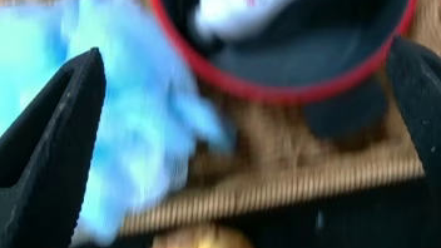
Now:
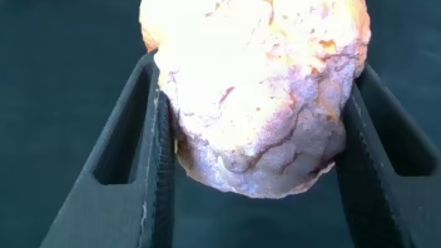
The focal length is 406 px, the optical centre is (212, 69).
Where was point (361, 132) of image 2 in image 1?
on the gripper
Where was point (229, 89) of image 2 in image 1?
out of view
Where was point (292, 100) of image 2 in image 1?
out of view
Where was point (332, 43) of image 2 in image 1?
out of view
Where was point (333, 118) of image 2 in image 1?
out of view
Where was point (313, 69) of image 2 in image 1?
out of view
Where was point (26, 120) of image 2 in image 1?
out of view
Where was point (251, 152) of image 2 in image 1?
out of view
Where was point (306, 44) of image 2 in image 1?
out of view
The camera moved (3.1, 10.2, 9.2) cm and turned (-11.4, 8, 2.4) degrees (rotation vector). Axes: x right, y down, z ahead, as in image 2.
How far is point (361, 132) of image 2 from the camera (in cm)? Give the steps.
In image 1: it moves with the camera, so can't triangulate
Depth by eye ≈ 8.7 cm
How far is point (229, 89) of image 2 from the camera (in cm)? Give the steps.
In image 1: out of view, so can't triangulate
Depth by eye ≈ 9.0 cm
